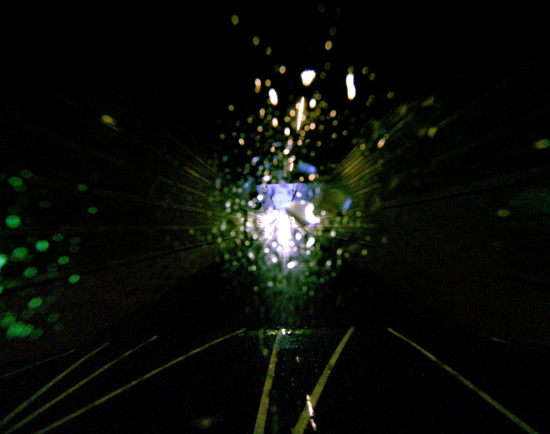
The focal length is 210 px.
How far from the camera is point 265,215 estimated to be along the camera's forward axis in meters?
28.5

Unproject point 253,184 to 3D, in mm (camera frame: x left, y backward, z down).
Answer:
(1792, -17906, -2724)

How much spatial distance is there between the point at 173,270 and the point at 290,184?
1461 centimetres

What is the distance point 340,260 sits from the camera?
787cm

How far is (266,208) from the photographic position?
30.8 m

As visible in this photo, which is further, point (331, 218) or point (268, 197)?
point (268, 197)

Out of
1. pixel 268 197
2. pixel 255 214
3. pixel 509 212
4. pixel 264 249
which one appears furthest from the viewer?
pixel 268 197

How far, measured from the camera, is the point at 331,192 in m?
9.96

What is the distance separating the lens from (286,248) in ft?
37.4

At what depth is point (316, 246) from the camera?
38.3ft

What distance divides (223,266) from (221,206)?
2478mm

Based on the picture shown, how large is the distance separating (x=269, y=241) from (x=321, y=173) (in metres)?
5.86

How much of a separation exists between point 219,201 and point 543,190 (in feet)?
26.4

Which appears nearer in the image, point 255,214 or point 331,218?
point 331,218

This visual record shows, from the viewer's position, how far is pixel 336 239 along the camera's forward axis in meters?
9.07

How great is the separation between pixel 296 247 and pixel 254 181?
8.83 metres

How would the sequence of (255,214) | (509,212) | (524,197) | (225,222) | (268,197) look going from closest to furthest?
(524,197), (509,212), (225,222), (255,214), (268,197)

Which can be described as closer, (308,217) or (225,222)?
(225,222)

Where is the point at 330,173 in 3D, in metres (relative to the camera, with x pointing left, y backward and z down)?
(-2.76, -10.45, -2.16)

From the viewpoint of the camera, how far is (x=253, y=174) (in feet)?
50.4

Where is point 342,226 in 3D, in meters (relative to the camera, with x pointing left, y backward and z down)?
(-2.64, -8.12, 0.35)

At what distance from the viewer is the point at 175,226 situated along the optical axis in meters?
5.05

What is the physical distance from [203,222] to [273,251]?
456 centimetres
